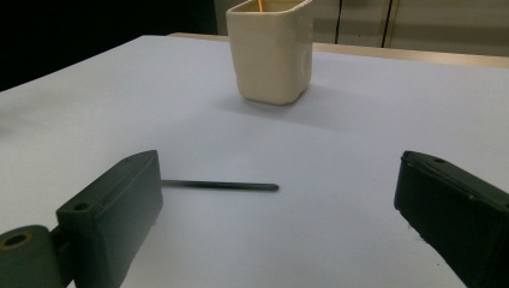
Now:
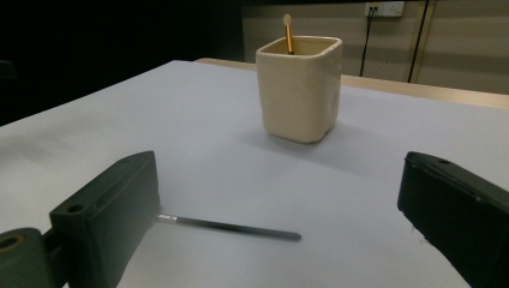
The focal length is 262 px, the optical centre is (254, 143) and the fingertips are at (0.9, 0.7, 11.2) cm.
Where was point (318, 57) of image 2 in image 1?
[289, 12]
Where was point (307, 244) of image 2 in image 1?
[285, 194]
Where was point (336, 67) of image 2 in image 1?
[307, 25]
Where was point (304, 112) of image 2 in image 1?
[277, 72]
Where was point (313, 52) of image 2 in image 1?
[284, 9]
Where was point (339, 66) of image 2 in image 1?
[310, 25]
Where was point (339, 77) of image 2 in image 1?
[310, 35]
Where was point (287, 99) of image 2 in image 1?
[260, 59]
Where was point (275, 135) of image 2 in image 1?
[250, 99]
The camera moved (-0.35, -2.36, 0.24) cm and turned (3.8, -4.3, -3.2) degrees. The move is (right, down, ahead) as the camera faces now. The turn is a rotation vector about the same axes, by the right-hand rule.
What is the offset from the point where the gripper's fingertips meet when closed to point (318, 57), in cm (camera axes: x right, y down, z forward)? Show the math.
Match in image 1: (289, 12)
Lens distortion: small
Without the rotation = (289, 12) rotated by (-3.8, 4.3, 3.2) degrees = (315, 34)
Shift in y = 34 - 57 = -23 px
Pixels from centre = 34 - 143 = -109 px
Depth = (focal length * move down - pixels from centre * move ahead) / shift = (262 * (-2.36) - (-109) * 0.24) / (-23) = (-618.32 - (-26.16)) / (-23) = -592.16 / (-23) = 25.7 cm
Right of the camera = (x - centre x) * depth / focal length = (318 - 254) * 25.7 / 262 = 6.3 cm
Down from the camera = (y - centre y) * depth / focal length = (57 - 143) * 25.7 / 262 = -8.4 cm
From the fingertips = (right, down, depth) - fingertips = (6.3, -8.4, 25.7) - (0.9, 0.7, 11.2) = (5.4, -9.1, 14.5) cm
Is that point where the fingertips would close? no
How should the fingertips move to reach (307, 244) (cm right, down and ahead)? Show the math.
Match in image 1: (285, 194)
Lens distortion: small
Without the rotation = (285, 194) rotated by (-3.8, 4.3, 3.2) degrees = (302, 215)
Shift in y = 215 - 244 = -29 px
Pixels from centre = 215 - 143 = 72 px
Depth = (focal length * move down - pixels from centre * move ahead) / shift = (262 * (-2.36) - 72 * 0.24) / (-29) = (-618.32 - 17.28) / (-29) = -635.6 / (-29) = 21.9 cm
Right of the camera = (x - centre x) * depth / focal length = (307 - 254) * 21.9 / 262 = 4.4 cm
Down from the camera = (y - centre y) * depth / focal length = (244 - 143) * 21.9 / 262 = 8.4 cm
From the fingertips = (right, down, depth) - fingertips = (4.4, 8.4, 21.9) - (0.9, 0.7, 11.2) = (3.5, 7.7, 10.7) cm
Is that point where the fingertips would close? no
